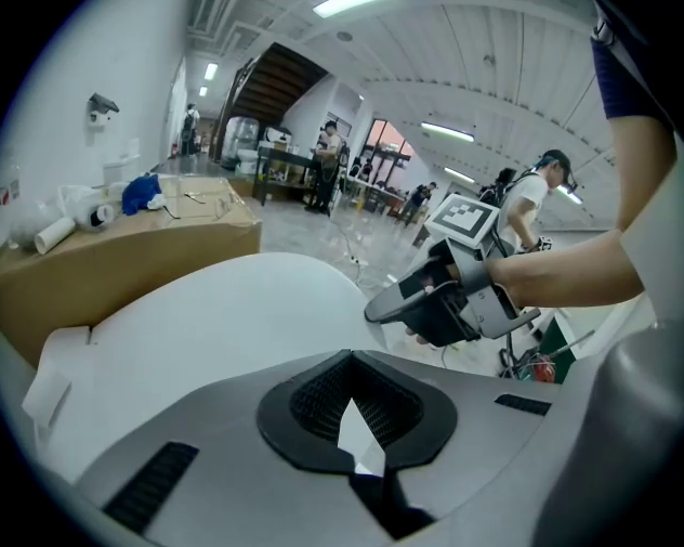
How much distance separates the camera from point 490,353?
128.4 centimetres

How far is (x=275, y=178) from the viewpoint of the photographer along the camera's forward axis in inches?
98.02

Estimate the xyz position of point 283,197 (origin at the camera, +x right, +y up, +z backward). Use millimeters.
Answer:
(-1114, 1421, -2834)

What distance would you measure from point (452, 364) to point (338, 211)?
10.643 feet

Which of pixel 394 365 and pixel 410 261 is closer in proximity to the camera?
pixel 394 365

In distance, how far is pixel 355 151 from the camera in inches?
128.21

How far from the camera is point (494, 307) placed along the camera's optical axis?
0.379 feet

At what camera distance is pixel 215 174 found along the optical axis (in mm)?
2107

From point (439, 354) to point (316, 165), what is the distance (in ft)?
10.172

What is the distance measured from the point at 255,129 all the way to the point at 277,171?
128.4cm

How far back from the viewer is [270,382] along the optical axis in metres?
0.064

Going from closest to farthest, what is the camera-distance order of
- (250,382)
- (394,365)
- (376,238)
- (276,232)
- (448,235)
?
(250,382) → (394,365) → (448,235) → (276,232) → (376,238)

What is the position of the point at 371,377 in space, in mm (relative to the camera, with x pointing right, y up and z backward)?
(16, -58, -82)

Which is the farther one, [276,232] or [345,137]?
[345,137]

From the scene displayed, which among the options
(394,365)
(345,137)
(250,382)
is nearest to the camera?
(250,382)

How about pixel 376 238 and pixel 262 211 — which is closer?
pixel 262 211

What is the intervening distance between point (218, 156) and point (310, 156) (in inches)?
90.12

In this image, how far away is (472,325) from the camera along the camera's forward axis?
0.130 meters

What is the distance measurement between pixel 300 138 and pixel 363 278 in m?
3.314

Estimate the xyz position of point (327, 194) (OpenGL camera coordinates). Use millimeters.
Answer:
(-267, 1412, -2753)

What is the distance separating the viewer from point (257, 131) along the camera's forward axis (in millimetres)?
2500

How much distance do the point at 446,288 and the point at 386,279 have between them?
159.6 cm

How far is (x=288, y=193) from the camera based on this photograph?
287.5 centimetres
